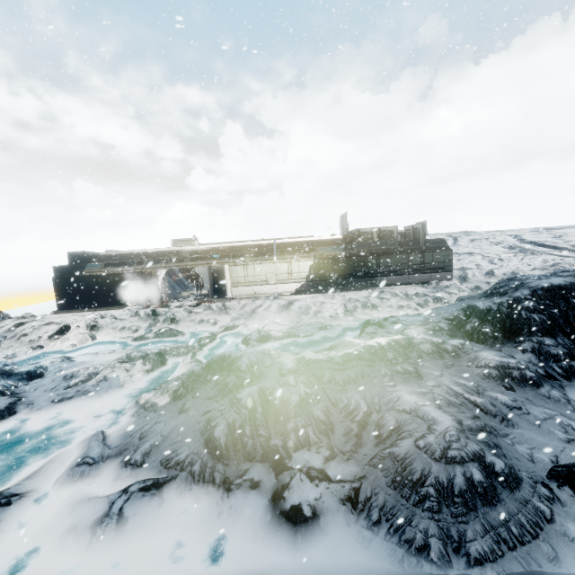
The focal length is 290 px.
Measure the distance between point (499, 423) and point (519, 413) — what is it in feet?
2.91

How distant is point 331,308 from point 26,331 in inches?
754

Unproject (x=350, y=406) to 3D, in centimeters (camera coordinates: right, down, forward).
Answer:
(153, 288, 695)

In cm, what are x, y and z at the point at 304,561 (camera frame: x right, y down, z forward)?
(26, 423, 444)

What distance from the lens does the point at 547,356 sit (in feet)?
31.2

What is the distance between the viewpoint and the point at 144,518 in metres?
5.21

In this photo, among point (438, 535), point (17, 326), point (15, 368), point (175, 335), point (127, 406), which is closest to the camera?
point (438, 535)

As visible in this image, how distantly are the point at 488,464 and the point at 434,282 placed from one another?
66.8ft

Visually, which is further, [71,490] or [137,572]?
[71,490]

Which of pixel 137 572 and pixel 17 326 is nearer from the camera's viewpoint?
pixel 137 572

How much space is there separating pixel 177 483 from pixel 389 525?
4084mm

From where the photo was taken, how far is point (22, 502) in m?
5.71

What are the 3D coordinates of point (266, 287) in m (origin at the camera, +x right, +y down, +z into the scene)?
(-1.72, -0.04, 23.44)

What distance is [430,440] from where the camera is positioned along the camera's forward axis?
216 inches

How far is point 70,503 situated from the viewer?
567cm

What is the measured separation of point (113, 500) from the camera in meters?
5.51

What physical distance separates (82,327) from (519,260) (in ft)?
129

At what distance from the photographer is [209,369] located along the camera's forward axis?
8883 mm

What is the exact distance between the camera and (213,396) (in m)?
7.98

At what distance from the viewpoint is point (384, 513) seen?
480 centimetres

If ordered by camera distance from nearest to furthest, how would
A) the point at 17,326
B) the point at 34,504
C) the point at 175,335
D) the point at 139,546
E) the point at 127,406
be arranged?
the point at 139,546
the point at 34,504
the point at 127,406
the point at 175,335
the point at 17,326

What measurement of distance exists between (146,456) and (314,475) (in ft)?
12.8
